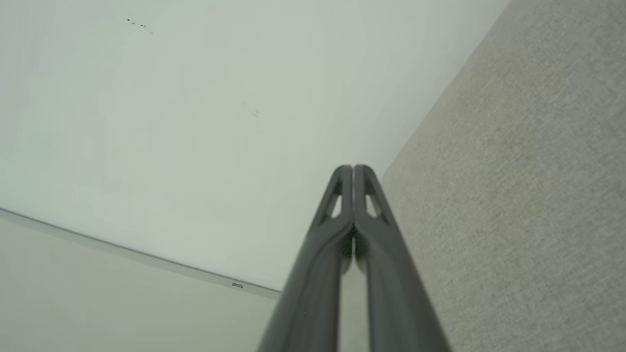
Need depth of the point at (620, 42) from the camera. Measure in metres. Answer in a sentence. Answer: The point at (620, 42) appears at a camera distance of 0.168 m.
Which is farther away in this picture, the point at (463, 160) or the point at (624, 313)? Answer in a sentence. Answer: Comparing the point at (463, 160) with the point at (624, 313), the object at greater depth is the point at (463, 160).
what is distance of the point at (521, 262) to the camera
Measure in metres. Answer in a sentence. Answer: The distance between the lens and the point at (521, 262) is 0.195 m.
